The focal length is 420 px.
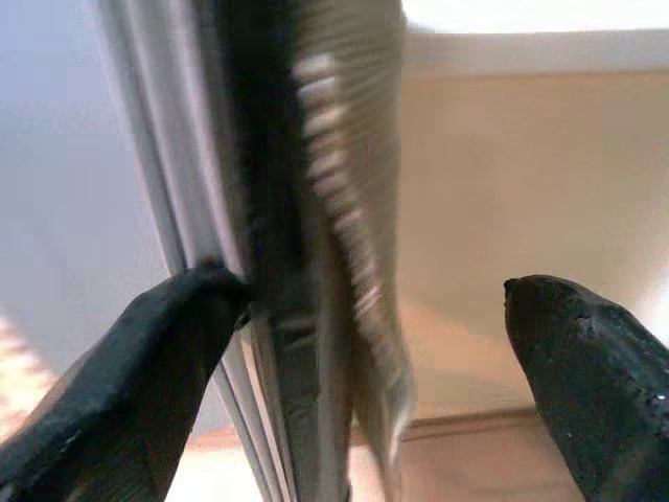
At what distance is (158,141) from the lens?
0.267 feet

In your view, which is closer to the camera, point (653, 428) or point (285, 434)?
point (653, 428)

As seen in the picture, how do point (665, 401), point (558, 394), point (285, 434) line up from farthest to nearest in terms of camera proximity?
point (285, 434) > point (558, 394) > point (665, 401)

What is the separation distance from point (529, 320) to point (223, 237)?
6.3 centimetres

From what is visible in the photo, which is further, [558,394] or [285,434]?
[285,434]

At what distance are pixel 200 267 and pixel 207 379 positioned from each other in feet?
0.078

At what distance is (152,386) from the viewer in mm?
65

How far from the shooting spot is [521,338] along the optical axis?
0.080 metres

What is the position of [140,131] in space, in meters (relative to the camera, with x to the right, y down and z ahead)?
(-0.033, -0.019, 0.071)

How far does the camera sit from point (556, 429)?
0.270 feet

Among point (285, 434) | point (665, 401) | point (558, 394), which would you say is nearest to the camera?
point (665, 401)

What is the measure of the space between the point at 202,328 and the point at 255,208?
0.025 metres

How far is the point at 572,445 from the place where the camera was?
0.251 ft

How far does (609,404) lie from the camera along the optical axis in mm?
65

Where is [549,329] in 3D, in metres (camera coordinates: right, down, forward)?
(0.037, 0.015, 0.073)

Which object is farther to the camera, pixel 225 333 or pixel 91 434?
pixel 225 333

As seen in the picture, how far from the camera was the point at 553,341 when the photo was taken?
0.074 metres

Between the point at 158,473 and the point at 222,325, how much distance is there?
0.096ft

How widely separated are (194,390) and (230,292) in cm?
2.0

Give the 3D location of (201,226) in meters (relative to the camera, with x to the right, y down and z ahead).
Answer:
(-0.031, -0.005, 0.096)

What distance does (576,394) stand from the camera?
0.075 m

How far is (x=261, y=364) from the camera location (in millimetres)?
107
